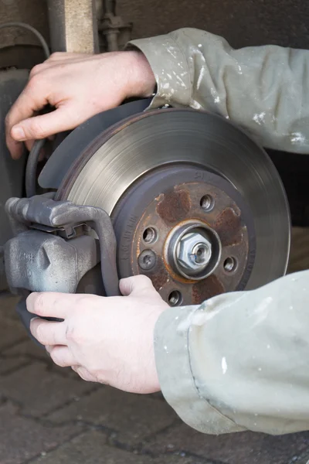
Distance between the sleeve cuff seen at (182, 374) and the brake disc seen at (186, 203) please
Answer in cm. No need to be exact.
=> approximately 25 centimetres
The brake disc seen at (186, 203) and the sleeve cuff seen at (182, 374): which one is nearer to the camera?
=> the sleeve cuff
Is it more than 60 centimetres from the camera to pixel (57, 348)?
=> yes
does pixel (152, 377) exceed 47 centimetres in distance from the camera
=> yes
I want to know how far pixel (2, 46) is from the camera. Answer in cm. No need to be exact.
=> approximately 135 centimetres
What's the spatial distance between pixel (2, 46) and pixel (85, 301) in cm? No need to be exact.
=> approximately 46 centimetres
